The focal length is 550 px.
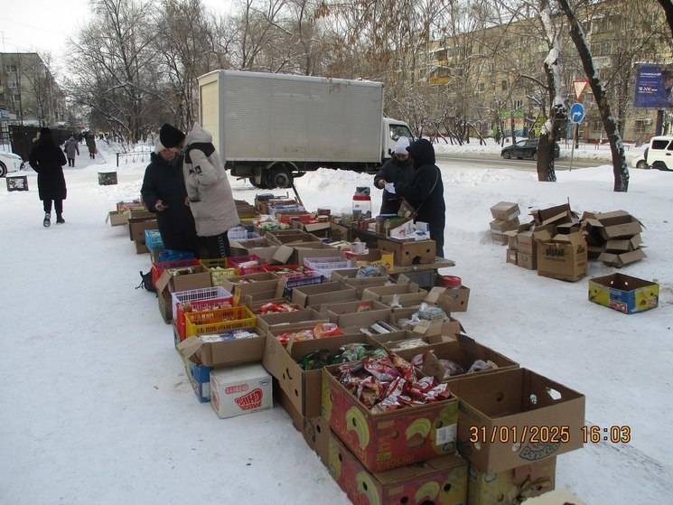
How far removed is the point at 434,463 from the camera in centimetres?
243

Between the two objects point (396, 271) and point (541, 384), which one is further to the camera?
point (396, 271)

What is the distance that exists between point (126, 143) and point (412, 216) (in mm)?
40627

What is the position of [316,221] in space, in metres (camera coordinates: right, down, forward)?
(-0.28, -0.43, 7.79)

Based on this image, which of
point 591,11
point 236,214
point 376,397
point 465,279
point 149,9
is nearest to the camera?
point 376,397

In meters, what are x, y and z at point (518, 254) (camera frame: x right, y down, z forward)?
(2.46, 0.02, 7.44)

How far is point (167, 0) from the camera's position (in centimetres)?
3263

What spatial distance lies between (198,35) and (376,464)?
1356 inches

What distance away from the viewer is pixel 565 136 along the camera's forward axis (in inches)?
2063

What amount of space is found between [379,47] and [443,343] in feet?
16.0

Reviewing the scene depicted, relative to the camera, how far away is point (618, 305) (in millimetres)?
5556

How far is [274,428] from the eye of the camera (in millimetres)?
3309

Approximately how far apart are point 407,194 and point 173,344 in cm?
305

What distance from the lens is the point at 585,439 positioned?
3.18 meters

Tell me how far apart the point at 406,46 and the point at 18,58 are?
75775mm

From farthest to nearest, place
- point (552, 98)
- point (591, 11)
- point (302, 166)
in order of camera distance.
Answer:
point (302, 166) → point (552, 98) → point (591, 11)

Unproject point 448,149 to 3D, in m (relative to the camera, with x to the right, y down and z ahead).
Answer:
(9.24, -8.50, 45.46)

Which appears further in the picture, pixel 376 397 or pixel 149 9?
pixel 149 9

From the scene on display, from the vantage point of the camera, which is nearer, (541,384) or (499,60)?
(541,384)

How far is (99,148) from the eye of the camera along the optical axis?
160ft

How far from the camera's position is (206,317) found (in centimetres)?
406

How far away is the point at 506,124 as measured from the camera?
6742 cm

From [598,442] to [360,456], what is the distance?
158 cm
